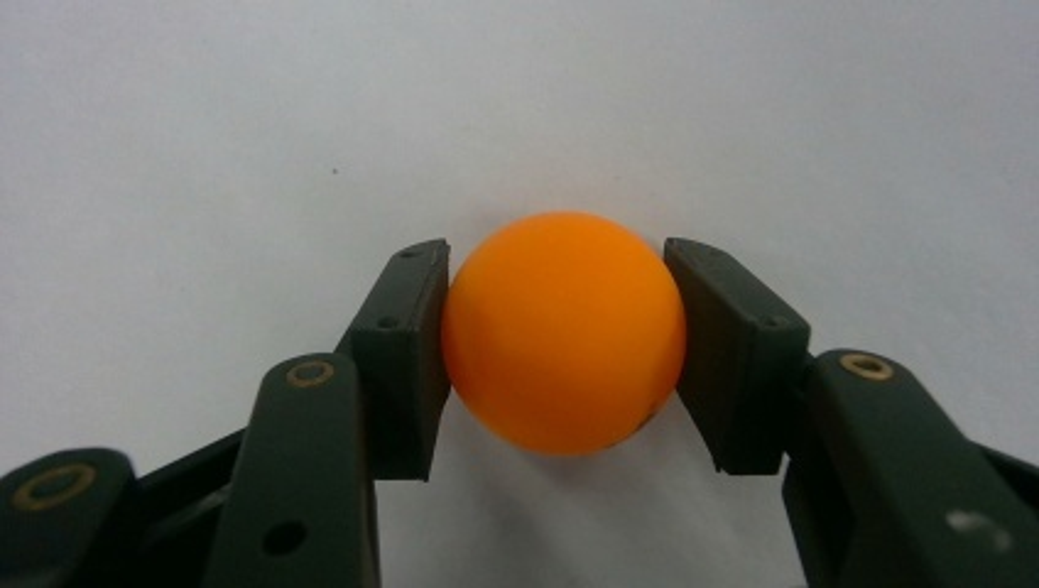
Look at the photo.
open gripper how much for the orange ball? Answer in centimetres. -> 4.0 cm
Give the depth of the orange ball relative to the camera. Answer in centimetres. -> 8.4 cm
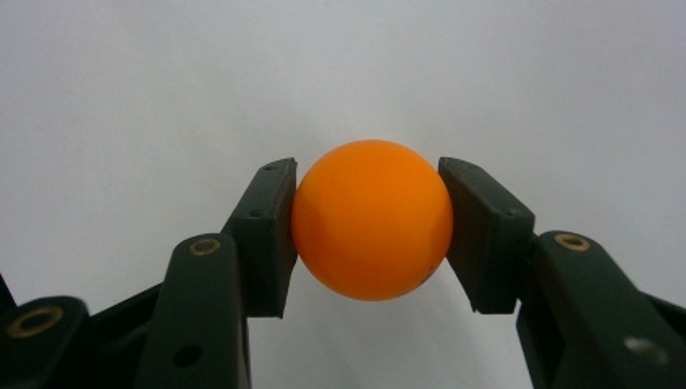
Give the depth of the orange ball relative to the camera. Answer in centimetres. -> 8.7 cm
